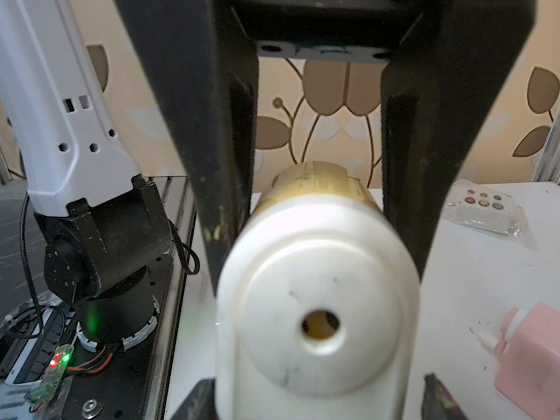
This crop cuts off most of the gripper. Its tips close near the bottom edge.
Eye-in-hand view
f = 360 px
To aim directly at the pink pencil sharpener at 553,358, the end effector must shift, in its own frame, down.
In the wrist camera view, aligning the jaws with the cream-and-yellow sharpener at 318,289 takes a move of 1 mm to the left and 40 mm up.
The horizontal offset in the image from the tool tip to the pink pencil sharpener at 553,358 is 188 mm to the right.
